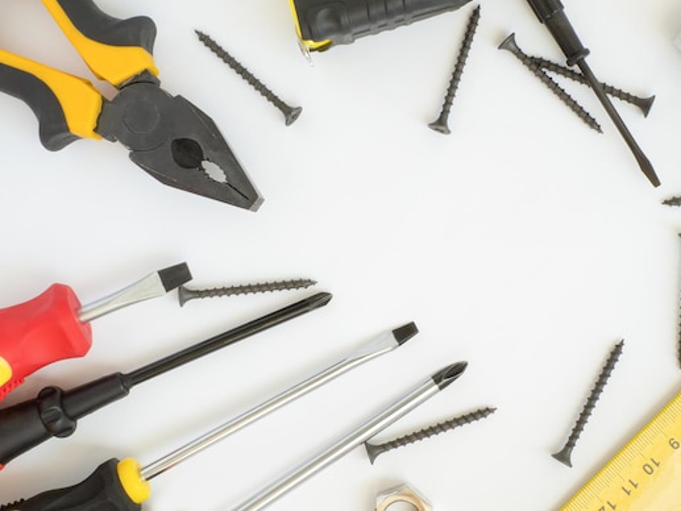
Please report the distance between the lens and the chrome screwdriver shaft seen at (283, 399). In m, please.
The depth is 0.391 m.
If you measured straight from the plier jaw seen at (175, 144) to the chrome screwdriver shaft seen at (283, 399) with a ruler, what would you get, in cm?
It's about 9.1 cm.
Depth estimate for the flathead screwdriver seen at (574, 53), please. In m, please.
Roughly 0.379 m.
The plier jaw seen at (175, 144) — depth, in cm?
36.8 cm from the camera.
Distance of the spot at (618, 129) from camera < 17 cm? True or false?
false
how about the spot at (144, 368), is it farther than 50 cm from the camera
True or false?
false
